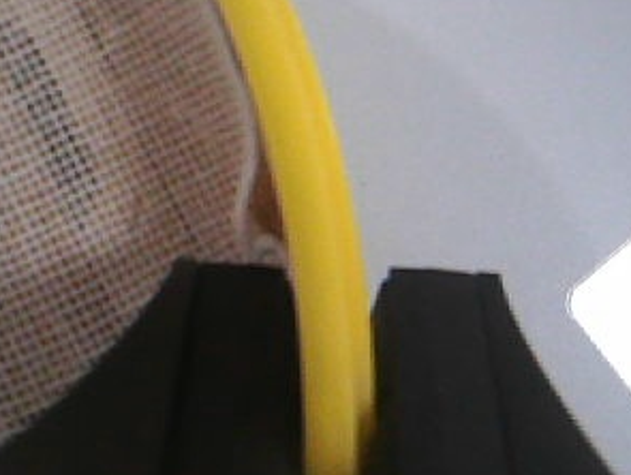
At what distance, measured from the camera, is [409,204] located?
0.716 feet

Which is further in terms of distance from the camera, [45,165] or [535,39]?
[535,39]

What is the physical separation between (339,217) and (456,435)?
22 mm

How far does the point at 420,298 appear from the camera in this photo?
107 mm

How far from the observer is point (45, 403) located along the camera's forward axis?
145mm

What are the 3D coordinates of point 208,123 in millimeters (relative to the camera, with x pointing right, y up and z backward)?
(-14, 15, -139)

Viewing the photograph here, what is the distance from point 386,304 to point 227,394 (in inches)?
0.82

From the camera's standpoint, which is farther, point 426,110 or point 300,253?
point 426,110

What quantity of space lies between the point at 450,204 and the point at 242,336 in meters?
0.125

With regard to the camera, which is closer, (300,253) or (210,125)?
(300,253)

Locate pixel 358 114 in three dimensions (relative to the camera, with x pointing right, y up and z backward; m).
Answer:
(0.009, 0.026, -0.217)

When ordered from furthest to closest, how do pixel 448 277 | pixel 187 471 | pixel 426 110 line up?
1. pixel 426 110
2. pixel 448 277
3. pixel 187 471

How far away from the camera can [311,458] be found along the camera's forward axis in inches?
3.68

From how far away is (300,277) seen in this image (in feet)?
0.316

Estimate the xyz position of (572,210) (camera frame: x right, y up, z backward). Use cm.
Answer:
(5.4, 0.6, -22.1)

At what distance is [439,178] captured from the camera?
0.219m

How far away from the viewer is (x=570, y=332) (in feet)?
0.724

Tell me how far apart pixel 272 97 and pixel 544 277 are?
0.447 ft

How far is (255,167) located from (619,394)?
13.9 centimetres

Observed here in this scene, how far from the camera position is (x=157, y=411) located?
0.086 m

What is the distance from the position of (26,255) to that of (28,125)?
0.70 inches

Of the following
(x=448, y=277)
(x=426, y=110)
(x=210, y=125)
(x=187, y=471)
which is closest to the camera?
(x=187, y=471)

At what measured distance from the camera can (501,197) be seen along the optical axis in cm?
22.0
